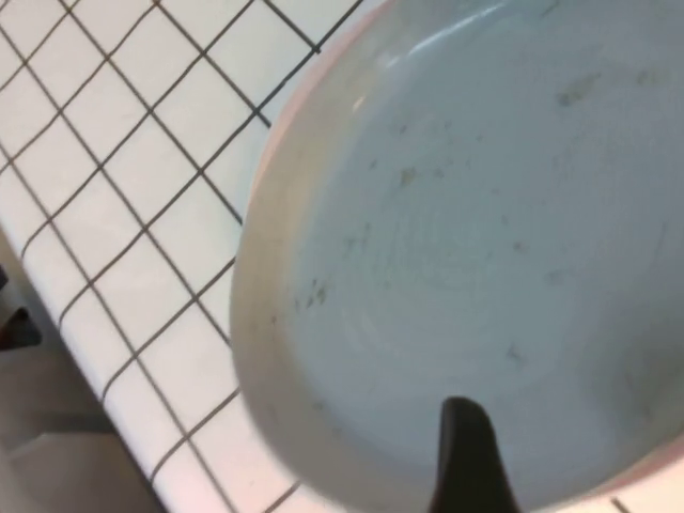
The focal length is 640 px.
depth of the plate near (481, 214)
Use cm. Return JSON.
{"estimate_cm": 26.3}
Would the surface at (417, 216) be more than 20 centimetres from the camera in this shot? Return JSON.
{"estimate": true}
